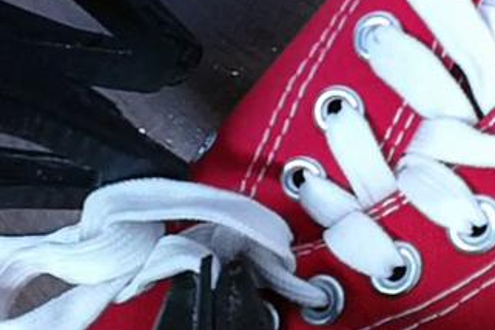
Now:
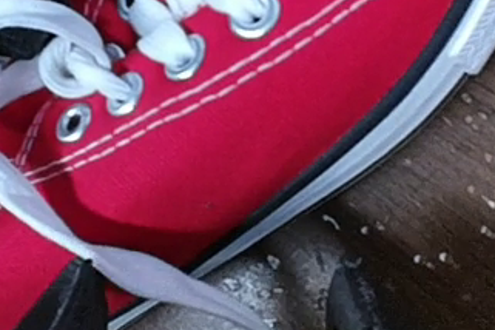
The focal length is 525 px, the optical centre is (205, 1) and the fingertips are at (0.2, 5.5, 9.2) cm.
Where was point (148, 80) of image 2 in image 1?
[350, 291]
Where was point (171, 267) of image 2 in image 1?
out of view
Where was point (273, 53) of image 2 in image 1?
out of view
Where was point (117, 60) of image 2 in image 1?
[300, 255]
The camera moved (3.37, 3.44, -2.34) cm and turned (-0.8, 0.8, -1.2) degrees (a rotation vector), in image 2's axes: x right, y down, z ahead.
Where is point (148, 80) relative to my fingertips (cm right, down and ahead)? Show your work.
Same point in image 1: (350, 291)
Lens distortion: too large to triangulate
Depth: about 10.3 cm
Right of the camera = (x - centre x) * depth / focal length = (148 - 205) * 10.3 / 525 = -1.1 cm
Down from the camera = (y - centre y) * depth / focal length = (80 - 1) * 10.3 / 525 = 1.5 cm
From the fingertips = (right, down, depth) - fingertips = (-1.1, 1.5, 10.3) - (0.2, 5.5, 9.2) = (-1.3, -4.0, 1.1) cm
Is that point where the fingertips would close? no
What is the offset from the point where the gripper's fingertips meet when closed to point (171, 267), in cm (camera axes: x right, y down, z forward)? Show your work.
Same point in image 1: out of view, so can't triangulate
Depth: about 9.6 cm
Right of the camera: about -0.7 cm
Down from the camera: about 5.4 cm
From the fingertips = (right, down, depth) - fingertips = (-0.7, 5.4, 9.6) - (0.2, 5.5, 9.2) = (-0.9, -0.1, 0.4) cm
Is that point where the fingertips would close? yes
